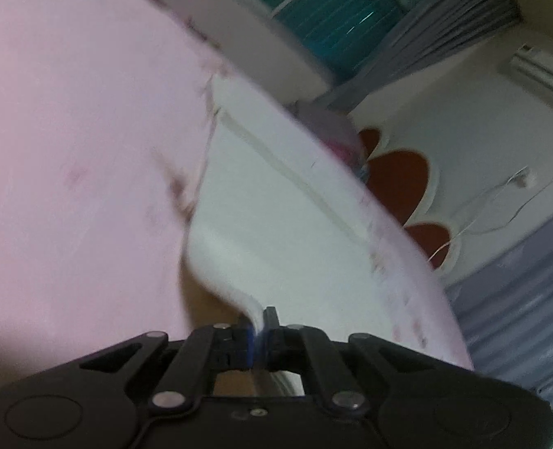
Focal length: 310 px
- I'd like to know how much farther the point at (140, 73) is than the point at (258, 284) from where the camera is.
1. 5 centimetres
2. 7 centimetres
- 1
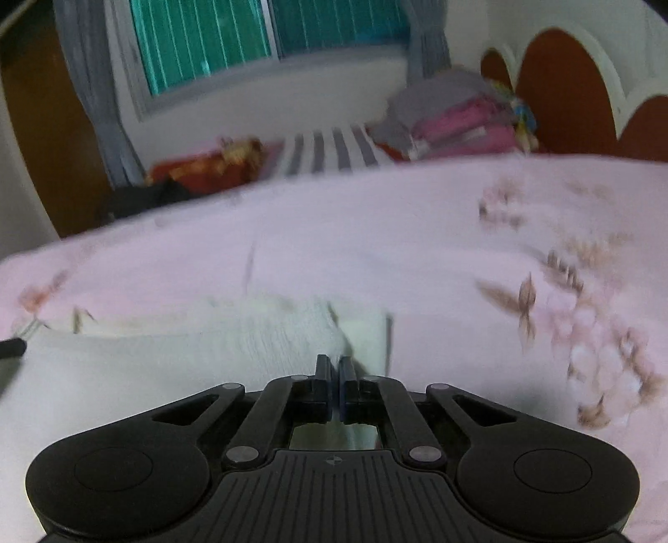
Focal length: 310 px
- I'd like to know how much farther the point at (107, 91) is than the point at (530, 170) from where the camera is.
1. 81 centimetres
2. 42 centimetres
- 1
